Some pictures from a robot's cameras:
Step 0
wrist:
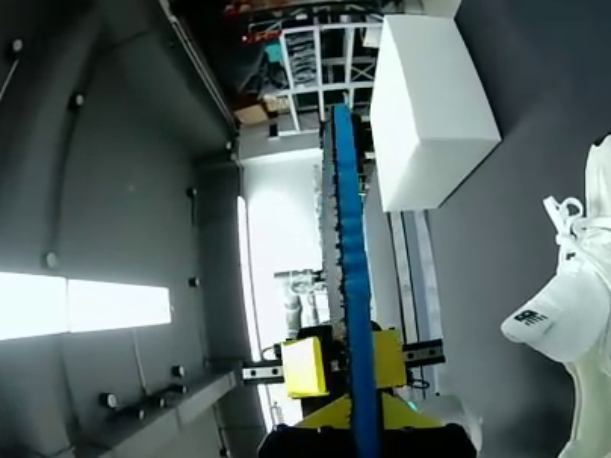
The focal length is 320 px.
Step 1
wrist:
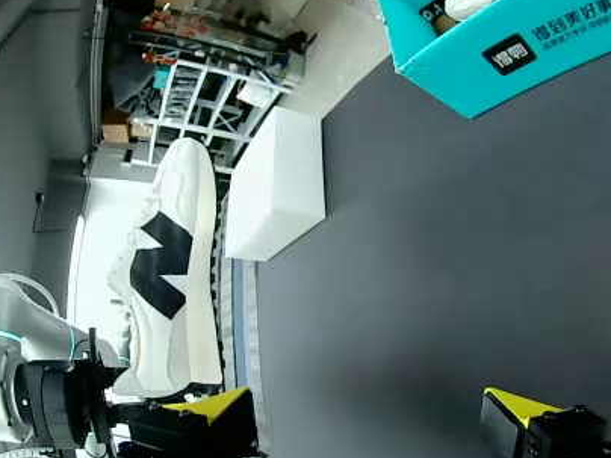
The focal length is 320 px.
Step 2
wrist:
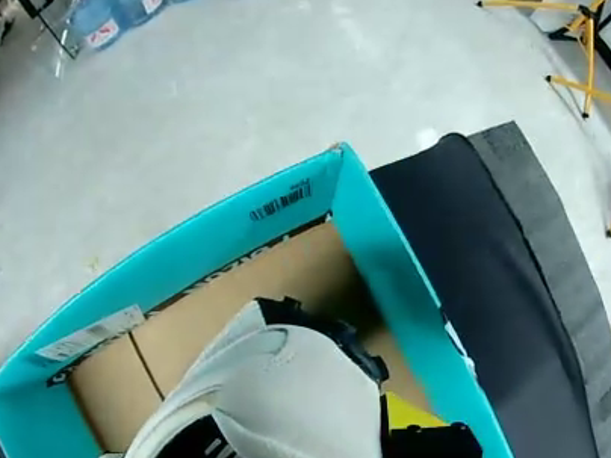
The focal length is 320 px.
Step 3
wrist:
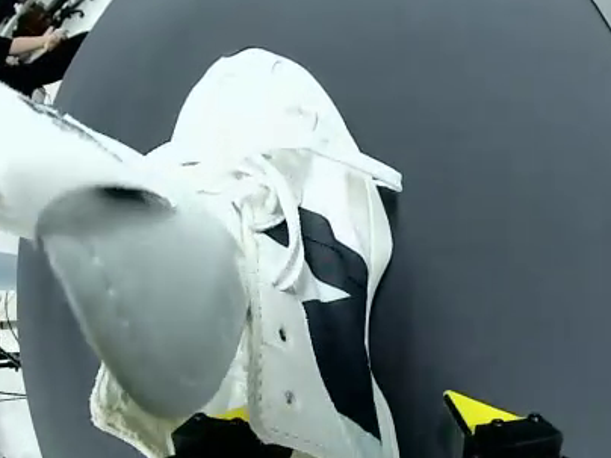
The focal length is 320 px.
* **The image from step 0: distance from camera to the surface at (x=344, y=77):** 4.1 m.
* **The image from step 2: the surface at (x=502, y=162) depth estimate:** 0.3 m.
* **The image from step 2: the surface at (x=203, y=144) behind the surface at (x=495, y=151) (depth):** 0.9 m.
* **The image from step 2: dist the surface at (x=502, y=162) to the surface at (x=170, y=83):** 1.5 m.
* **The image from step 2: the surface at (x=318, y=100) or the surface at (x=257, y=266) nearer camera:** The surface at (x=257, y=266).
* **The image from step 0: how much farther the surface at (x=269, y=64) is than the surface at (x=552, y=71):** 3.1 m.
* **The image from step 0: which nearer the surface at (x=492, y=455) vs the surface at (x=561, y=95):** The surface at (x=561, y=95).
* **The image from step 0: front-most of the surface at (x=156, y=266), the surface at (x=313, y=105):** The surface at (x=156, y=266).
